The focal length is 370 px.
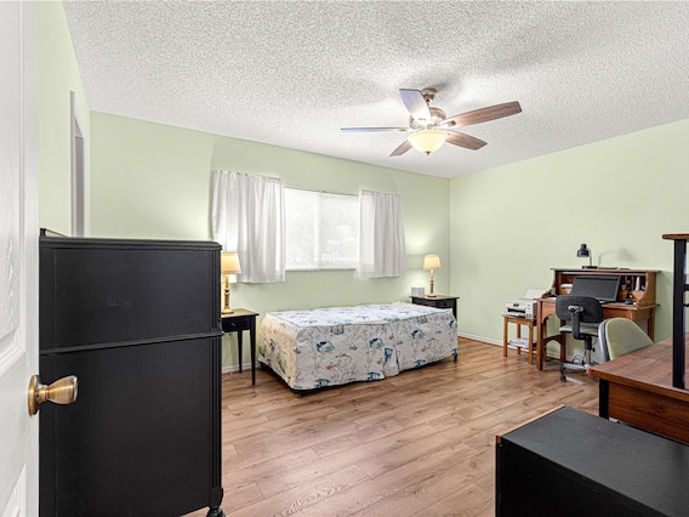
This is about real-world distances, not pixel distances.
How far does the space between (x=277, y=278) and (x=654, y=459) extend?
3537 mm

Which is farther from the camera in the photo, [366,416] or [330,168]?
[330,168]

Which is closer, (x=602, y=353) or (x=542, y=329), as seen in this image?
(x=602, y=353)

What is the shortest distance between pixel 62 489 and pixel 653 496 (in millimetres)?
1809

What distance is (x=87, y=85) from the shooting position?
9.20ft

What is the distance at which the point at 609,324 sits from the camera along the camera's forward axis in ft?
6.47

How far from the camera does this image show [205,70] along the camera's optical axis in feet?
8.40

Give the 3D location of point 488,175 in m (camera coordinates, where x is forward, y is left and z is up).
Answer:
(5.16, -2.02, 1.16)

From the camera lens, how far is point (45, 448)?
4.20ft

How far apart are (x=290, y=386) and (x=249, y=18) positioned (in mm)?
2726

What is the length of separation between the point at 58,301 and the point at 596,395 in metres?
3.83

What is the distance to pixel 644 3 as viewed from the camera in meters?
1.82

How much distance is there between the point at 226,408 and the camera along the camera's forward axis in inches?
119

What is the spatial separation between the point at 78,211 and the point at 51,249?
1.80 metres

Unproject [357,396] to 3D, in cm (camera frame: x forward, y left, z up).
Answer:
(324, -12, -120)

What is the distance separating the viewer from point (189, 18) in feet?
6.66

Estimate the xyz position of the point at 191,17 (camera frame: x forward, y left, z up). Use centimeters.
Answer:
(202, 82, 129)

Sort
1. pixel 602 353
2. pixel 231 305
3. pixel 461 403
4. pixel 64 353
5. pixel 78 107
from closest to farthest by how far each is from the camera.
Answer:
pixel 64 353 < pixel 602 353 < pixel 78 107 < pixel 461 403 < pixel 231 305

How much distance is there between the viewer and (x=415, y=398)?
3.17m

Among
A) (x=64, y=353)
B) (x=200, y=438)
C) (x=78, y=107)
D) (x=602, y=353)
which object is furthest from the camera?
(x=78, y=107)

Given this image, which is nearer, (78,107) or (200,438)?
(200,438)

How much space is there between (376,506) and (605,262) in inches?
142

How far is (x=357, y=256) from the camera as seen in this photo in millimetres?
4856
